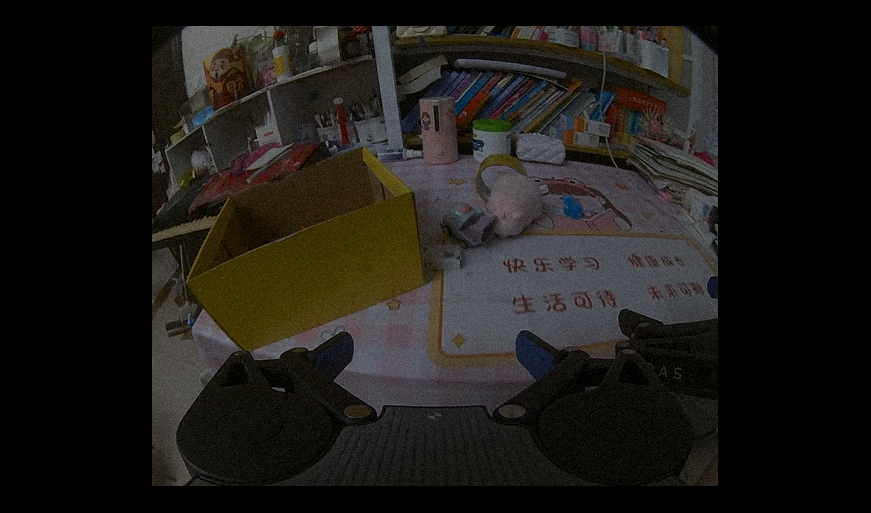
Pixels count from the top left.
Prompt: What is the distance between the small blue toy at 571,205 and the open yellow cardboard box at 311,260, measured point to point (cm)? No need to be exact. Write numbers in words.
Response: Thirty-nine centimetres.

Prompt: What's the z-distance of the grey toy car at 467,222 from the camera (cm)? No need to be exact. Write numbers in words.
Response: Thirty-three centimetres.

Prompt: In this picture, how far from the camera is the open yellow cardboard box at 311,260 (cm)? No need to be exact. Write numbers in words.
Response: Twenty-two centimetres.

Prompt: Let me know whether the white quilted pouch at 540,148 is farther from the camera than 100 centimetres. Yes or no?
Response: No.

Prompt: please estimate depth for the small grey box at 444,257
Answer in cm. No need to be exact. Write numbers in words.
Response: Thirty-two centimetres.

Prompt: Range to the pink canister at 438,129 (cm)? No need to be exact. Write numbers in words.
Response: Fifty-three centimetres.

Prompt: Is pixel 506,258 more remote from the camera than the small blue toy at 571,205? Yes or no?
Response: No.

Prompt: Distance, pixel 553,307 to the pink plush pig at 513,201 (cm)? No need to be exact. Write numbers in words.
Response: Fourteen centimetres.

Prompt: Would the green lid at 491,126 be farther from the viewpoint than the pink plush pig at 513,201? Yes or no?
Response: Yes.

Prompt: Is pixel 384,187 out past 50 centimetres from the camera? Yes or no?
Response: No.

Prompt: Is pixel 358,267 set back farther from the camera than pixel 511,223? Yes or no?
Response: No.

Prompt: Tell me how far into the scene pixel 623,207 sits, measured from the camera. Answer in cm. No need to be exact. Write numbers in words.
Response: Forty-three centimetres.

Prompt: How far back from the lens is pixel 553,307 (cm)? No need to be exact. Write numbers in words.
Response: Twenty-seven centimetres.

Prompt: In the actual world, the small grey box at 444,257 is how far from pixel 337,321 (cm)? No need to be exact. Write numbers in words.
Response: Fifteen centimetres.

